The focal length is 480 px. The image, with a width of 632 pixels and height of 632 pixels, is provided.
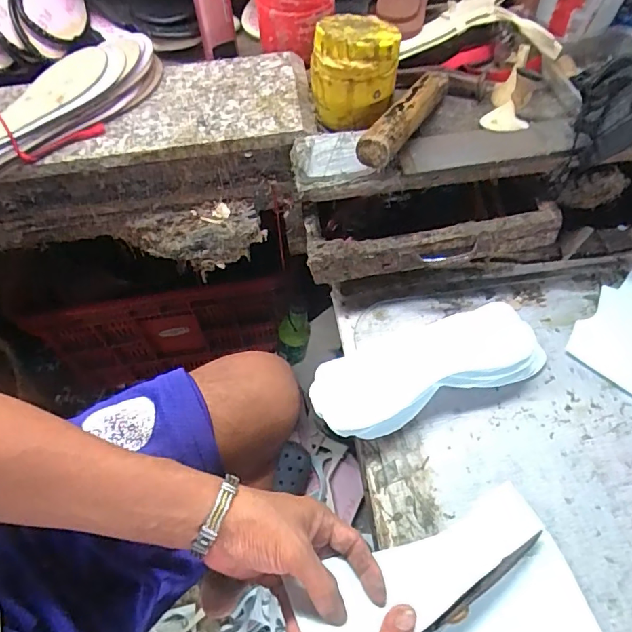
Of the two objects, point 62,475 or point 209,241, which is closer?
point 62,475

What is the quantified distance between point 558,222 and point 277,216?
33.7cm

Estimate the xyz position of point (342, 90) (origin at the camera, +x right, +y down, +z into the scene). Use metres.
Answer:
(0.029, -0.243, 0.512)

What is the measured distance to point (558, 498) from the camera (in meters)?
0.472

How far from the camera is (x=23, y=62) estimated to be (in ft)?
1.941

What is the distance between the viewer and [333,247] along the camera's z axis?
0.542 metres

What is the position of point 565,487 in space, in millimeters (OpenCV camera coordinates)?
(251, 172, 479)

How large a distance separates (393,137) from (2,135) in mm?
407

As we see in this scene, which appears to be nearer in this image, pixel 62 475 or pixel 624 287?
pixel 62 475

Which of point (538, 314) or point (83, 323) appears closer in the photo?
point (538, 314)

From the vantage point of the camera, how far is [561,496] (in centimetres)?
47.3

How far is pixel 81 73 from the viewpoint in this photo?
0.548 metres

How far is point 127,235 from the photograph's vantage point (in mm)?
593

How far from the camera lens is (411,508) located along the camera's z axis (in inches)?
18.55

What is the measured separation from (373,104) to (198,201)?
0.770 feet

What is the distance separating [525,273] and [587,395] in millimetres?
177

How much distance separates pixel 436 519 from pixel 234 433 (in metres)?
0.213

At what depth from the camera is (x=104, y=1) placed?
0.655 m

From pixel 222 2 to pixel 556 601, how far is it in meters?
0.726

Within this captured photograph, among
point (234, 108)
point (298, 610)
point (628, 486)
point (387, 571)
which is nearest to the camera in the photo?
point (298, 610)

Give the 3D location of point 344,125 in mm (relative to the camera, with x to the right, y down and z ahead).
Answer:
(33, -219, 546)

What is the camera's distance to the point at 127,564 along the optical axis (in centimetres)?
43.8

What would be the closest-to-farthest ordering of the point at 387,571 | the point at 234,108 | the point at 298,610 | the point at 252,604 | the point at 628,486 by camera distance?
the point at 298,610 < the point at 387,571 < the point at 628,486 < the point at 234,108 < the point at 252,604
